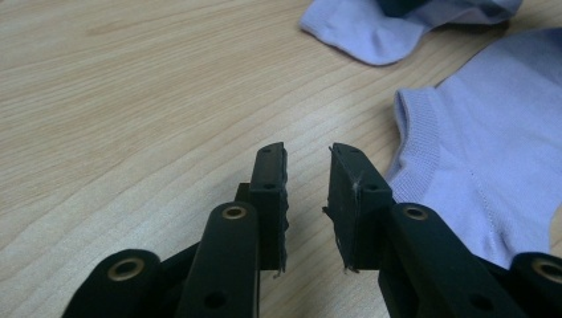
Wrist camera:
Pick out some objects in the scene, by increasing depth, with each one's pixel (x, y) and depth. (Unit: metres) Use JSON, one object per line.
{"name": "light purple sock", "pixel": [481, 149], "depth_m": 0.145}
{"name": "light purple sock", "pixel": [359, 28], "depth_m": 0.182}

